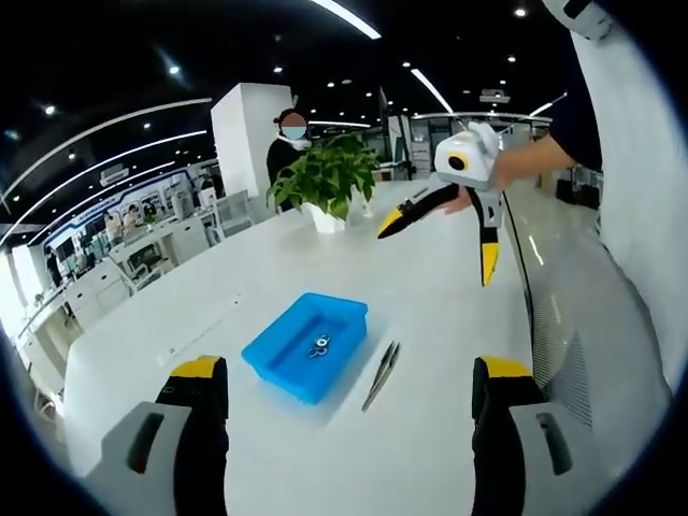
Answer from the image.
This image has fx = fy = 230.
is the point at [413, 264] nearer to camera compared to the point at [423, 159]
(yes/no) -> yes
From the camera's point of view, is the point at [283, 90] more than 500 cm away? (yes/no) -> no
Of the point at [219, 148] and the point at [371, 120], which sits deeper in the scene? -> the point at [371, 120]
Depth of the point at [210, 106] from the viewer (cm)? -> 276 cm
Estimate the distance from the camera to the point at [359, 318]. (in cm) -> 32 cm
